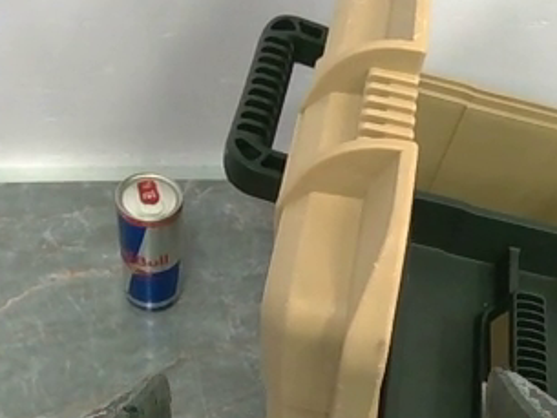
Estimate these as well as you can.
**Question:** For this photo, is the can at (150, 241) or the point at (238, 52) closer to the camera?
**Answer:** can at (150, 241)

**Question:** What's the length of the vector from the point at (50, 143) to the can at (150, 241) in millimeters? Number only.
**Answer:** 233

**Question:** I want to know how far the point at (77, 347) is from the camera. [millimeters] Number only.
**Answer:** 633

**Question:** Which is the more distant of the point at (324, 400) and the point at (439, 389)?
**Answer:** point at (439, 389)

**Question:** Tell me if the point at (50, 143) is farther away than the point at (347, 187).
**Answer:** Yes

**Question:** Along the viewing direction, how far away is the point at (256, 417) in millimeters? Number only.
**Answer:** 610

